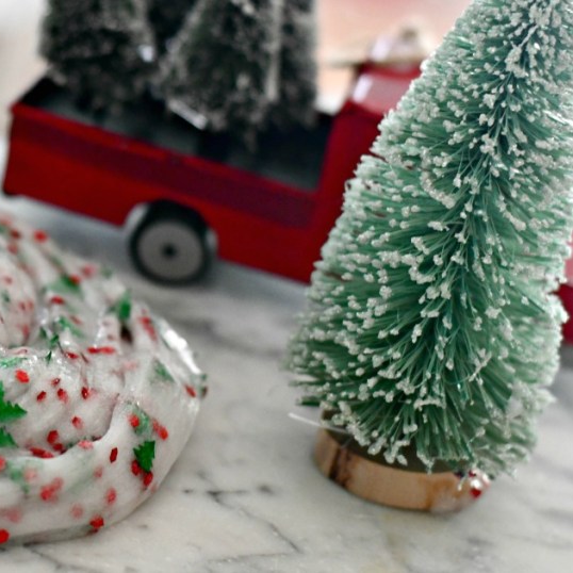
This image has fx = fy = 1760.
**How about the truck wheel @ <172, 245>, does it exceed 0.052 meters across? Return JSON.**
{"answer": false}

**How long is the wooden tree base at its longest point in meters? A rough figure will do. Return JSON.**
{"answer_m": 0.05}

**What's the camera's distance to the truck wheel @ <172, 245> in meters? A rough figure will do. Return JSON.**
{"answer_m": 0.61}

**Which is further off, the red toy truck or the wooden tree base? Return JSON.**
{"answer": "red toy truck"}

